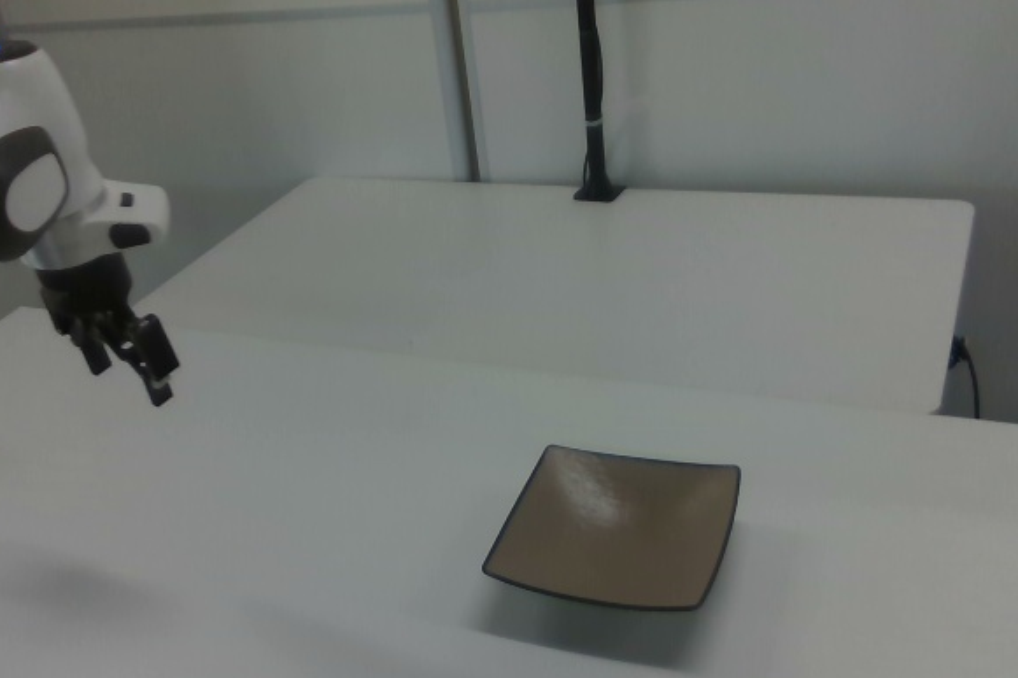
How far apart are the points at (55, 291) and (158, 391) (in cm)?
13.3
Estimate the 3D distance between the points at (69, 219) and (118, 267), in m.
0.075
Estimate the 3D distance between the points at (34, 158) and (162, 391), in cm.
27.8
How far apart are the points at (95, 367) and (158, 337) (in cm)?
13.6
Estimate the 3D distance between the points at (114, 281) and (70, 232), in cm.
7.0
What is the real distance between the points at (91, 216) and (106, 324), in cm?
12.0
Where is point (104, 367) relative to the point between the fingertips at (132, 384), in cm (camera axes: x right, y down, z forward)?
-3.4, -1.8, 2.0
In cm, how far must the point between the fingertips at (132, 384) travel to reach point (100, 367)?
4.4
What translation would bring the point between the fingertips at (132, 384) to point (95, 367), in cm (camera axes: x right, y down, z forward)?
-4.0, -1.8, 1.1
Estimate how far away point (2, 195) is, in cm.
77.0
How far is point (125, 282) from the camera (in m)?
0.959
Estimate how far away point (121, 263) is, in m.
0.951
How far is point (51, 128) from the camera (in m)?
0.831
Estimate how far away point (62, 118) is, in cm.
84.0
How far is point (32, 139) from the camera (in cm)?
80.3
